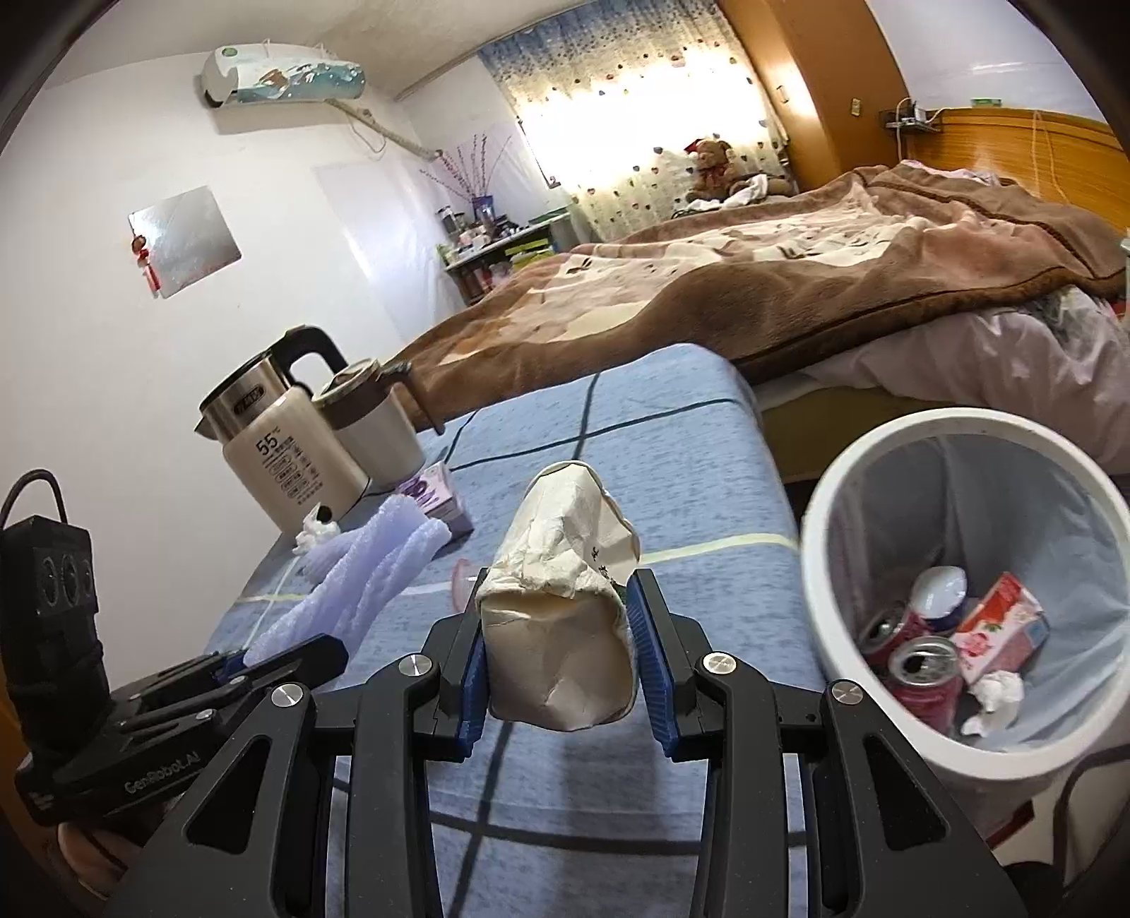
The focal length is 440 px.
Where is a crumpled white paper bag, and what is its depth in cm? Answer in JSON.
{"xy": [566, 608], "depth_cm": 8.9}
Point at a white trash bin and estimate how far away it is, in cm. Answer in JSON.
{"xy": [820, 565], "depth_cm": 18.0}
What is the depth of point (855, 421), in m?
0.496
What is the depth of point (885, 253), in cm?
49.2
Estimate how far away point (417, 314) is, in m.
2.082
